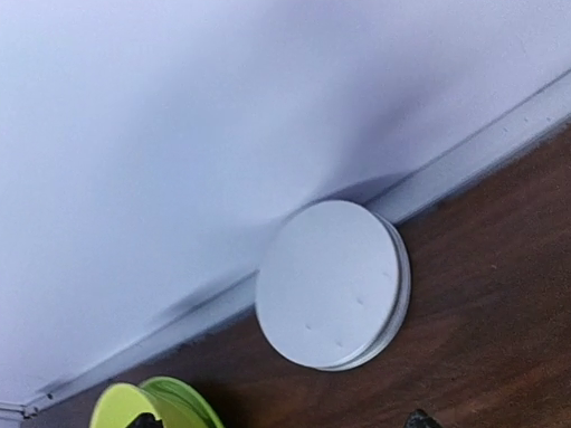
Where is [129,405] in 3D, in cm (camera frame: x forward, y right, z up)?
(19.8, -9.6, -11.6)

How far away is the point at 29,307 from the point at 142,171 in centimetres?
16.7

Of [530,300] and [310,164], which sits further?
[310,164]

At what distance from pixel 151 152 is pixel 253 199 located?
0.056 m

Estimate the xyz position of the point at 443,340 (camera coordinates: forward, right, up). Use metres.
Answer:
(0.145, 0.067, -0.053)

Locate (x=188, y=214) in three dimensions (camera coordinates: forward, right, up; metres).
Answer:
(0.177, -0.046, 0.000)

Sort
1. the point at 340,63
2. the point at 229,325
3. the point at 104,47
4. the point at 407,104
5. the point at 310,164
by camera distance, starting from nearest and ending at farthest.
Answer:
the point at 104,47, the point at 340,63, the point at 407,104, the point at 310,164, the point at 229,325

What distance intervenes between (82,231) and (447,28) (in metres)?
0.185

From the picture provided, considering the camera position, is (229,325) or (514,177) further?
(229,325)

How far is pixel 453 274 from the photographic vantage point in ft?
0.502

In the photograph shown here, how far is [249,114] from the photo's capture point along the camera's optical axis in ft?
0.451

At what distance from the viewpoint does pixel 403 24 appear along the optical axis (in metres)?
0.116

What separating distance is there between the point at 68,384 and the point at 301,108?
1.450ft

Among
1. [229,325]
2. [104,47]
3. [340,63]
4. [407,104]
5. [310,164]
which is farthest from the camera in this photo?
[229,325]

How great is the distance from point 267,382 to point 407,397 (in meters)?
0.082

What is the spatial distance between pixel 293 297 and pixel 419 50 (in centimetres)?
12.9

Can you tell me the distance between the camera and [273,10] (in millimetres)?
105

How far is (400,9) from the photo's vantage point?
0.111m

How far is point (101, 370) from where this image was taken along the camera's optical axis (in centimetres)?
33.2

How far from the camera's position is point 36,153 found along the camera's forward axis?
4.94 inches

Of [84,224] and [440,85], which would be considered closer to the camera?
[440,85]

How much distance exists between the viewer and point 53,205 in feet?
0.493

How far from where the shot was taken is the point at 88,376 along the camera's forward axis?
0.348 meters
